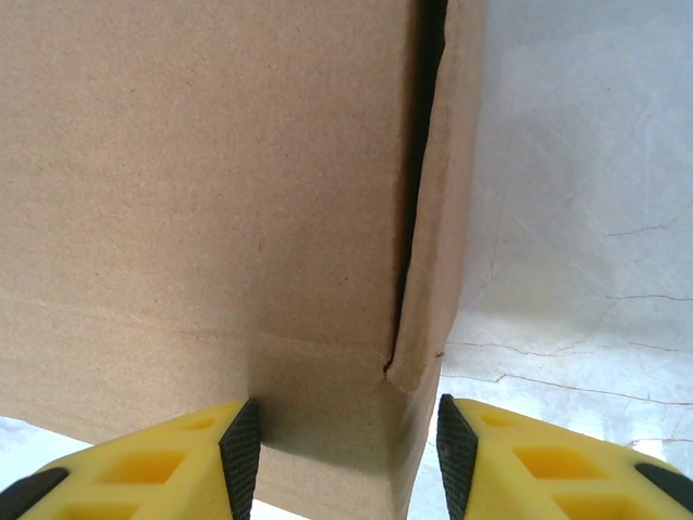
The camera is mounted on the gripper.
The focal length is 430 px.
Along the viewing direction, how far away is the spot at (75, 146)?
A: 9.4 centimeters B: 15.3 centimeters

A

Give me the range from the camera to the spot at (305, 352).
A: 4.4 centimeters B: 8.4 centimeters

B

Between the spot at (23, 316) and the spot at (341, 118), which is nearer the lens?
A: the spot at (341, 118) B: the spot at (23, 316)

A

